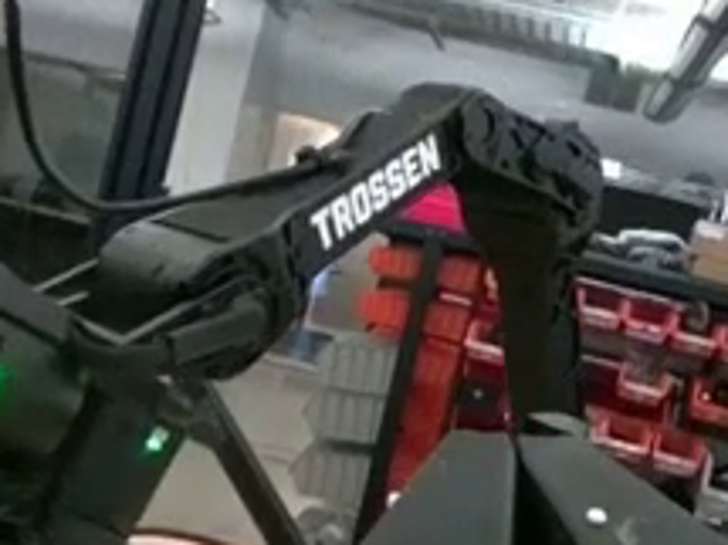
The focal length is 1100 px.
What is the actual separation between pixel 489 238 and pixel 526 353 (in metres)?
0.082

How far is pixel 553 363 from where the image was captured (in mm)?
683

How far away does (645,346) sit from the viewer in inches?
84.22

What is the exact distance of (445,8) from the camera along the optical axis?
454.2 centimetres

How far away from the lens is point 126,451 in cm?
42.9

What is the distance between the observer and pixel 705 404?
212.8cm

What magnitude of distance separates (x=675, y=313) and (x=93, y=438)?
73.87 inches

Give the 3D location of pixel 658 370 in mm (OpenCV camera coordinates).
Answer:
(579, 192, 2130)

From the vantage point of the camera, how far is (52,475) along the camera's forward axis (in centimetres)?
41.7

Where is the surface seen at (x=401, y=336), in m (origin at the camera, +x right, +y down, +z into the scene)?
(0.088, 0.145, 2.484)

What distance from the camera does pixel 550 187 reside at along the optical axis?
626mm

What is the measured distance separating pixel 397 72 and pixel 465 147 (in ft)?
13.484

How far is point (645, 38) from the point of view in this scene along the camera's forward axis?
14.281ft

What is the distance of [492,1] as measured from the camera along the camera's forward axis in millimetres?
4418

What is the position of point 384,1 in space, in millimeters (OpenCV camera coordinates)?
(91, -1133, 4589)
